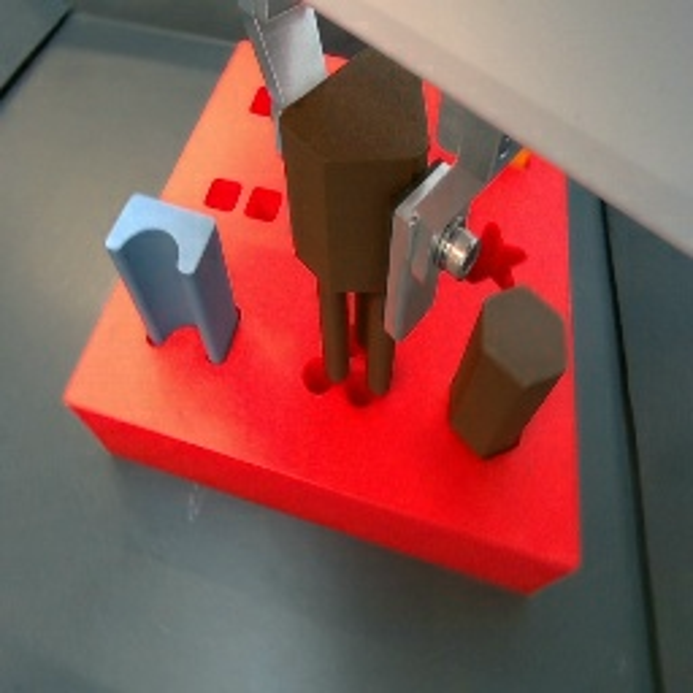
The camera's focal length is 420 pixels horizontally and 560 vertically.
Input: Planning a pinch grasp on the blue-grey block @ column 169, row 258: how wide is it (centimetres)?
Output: Approximately 4.2 cm
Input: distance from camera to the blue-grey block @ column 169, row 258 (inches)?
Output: Approximately 7.0 in
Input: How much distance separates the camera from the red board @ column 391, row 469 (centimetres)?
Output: Approximately 18.2 cm
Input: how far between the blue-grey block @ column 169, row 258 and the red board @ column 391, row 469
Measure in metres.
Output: Approximately 0.116 m
